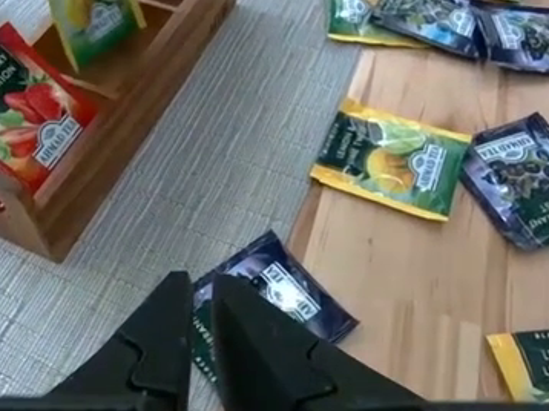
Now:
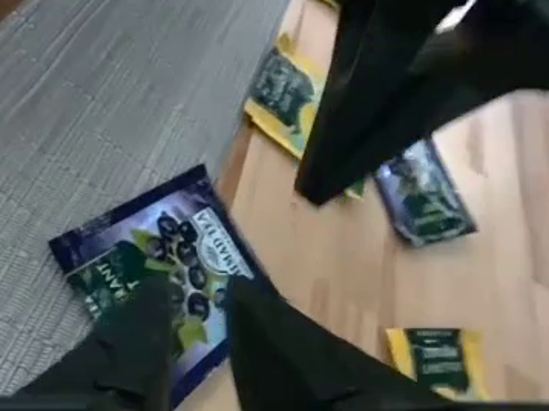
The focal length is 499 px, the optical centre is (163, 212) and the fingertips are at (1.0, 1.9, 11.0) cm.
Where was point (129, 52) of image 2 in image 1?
[209, 164]
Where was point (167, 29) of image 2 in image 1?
[239, 135]
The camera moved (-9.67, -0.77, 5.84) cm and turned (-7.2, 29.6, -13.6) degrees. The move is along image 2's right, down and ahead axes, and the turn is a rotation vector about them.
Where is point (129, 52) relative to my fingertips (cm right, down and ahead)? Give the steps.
In image 1: (209, 164)
Lens distortion: small
Corrected for the turn = (209, 164) rotated by (7.2, -29.6, 13.6) degrees = (-42, 72)
Parallax in x = -42 - 129 = -171 px
Pixels from centre = -42 - 163 = -205 px
Depth = (focal length * move right - pixels from centre * move ahead) / parallax = (499 * (-9.67) - (-205) * 5.84) / (-171) = (-4825.33 - (-1197.2)) / (-171) = -3628.13 / (-171) = 21.2 cm
Right of the camera = (x - centre x) * depth / focal length = (129 - 163) * 21.2 / 499 = -1.4 cm
Down from the camera = (y - centre y) * depth / focal length = (52 - 212) * 21.2 / 499 = -6.8 cm
Offset = (right, down, depth) - fingertips = (-1.4, -6.8, 21.2) - (1.0, 1.9, 11.0) = (-2.4, -8.7, 10.2) cm
Would the fingertips close on that exact spot? no
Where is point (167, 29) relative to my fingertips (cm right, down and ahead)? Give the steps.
In image 1: (239, 135)
Lens distortion: small
Corrected for the turn = (239, 135) rotated by (7.2, -29.6, 13.6) degrees = (-1, 52)
Parallax in x = -1 - 167 = -168 px
Pixels from centre = -1 - 163 = -164 px
Depth = (focal length * move right - pixels from centre * move ahead) / parallax = (499 * (-9.67) - (-164) * 5.84) / (-168) = (-4825.33 - (-957.76)) / (-168) = -3867.57 / (-168) = 23.0 cm
Right of the camera = (x - centre x) * depth / focal length = (167 - 163) * 23.0 / 499 = 0.2 cm
Down from the camera = (y - centre y) * depth / focal length = (29 - 212) * 23.0 / 499 = -8.4 cm
Offset = (right, down, depth) - fingertips = (0.2, -8.4, 23.0) - (1.0, 1.9, 11.0) = (-0.8, -10.3, 12.0) cm
Would the fingertips close on that exact spot? no
